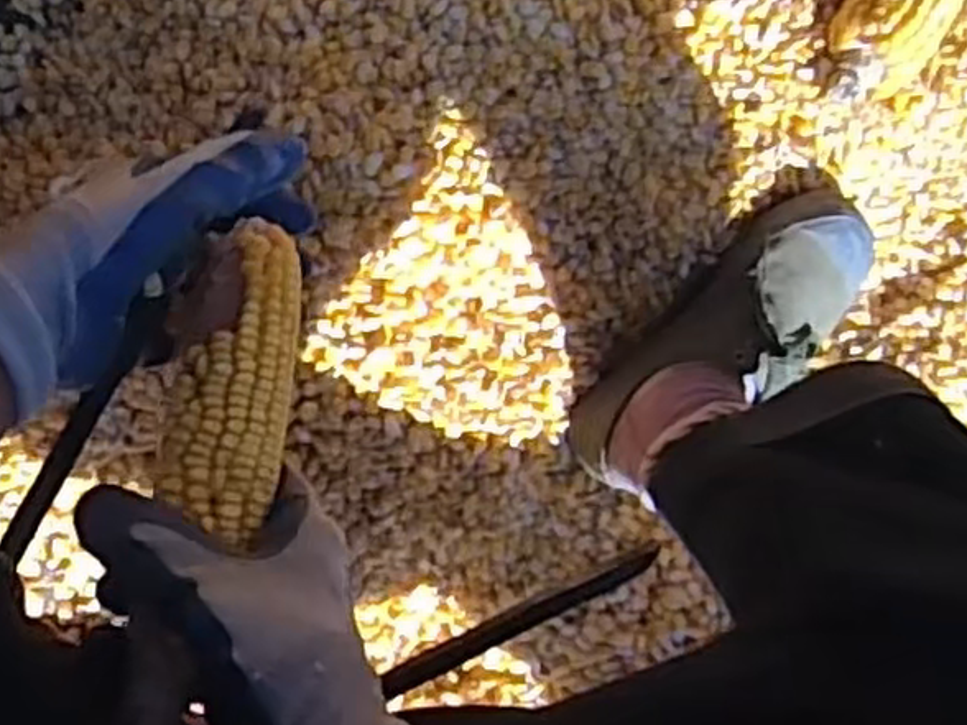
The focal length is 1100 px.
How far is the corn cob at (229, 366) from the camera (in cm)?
42.3
